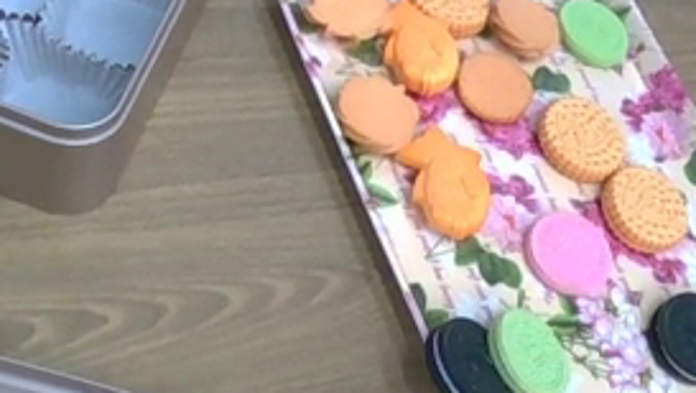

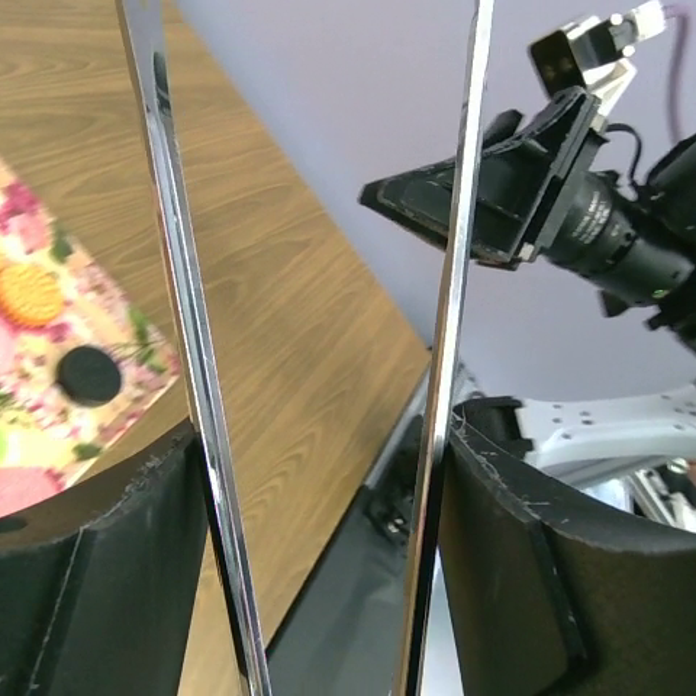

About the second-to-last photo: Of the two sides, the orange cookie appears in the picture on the right.
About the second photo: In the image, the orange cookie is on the left.
